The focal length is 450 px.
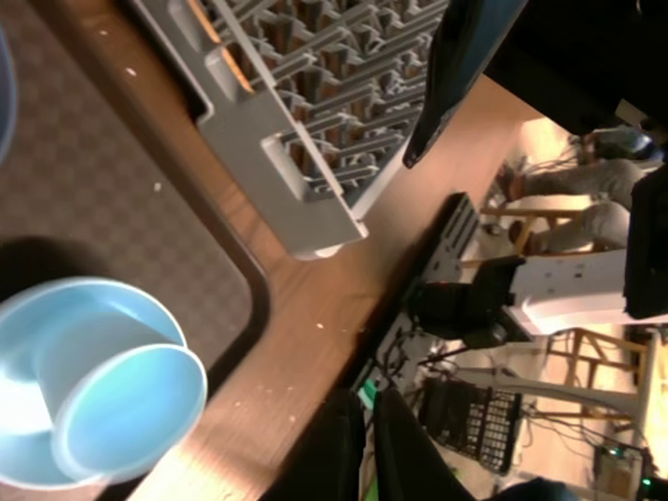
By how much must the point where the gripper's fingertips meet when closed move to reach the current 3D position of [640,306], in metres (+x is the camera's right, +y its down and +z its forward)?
(0.085, -0.017, 0.032)

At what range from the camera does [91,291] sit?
277mm

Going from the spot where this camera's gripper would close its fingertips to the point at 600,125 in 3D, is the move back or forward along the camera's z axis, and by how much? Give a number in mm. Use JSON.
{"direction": "forward", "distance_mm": 67}

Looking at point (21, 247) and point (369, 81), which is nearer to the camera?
point (21, 247)

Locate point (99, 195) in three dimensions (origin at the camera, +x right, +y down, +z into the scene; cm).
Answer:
(-16.6, -3.9, 33.1)

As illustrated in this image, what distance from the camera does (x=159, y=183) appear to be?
36.1cm

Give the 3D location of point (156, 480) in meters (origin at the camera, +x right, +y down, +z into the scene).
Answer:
(-0.135, 0.176, 0.352)

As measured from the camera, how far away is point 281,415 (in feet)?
1.42

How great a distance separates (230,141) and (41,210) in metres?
0.14

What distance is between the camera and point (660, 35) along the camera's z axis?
0.431 feet

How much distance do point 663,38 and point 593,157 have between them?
11.244 ft

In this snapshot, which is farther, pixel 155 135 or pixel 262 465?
pixel 262 465

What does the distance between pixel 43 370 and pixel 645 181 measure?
30.8 cm

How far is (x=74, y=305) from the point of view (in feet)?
0.90

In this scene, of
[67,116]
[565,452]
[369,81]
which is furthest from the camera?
[565,452]

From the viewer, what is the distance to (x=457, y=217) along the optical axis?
630 mm

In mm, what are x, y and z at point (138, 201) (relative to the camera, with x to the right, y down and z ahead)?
(-147, -37, 350)

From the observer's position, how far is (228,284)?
1.308ft

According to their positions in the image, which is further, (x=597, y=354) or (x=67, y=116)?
(x=597, y=354)

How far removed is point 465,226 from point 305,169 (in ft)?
1.09

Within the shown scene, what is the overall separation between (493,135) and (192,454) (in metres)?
0.66

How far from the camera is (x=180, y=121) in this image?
0.38 m

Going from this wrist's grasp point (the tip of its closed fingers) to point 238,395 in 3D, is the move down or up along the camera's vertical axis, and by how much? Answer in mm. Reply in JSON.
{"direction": "down", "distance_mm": 95}

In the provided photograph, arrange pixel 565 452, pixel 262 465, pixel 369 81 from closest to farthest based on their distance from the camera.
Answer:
pixel 262 465, pixel 369 81, pixel 565 452

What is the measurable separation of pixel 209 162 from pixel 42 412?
218mm

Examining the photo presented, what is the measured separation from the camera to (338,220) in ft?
1.23

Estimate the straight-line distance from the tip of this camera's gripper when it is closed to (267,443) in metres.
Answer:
0.36
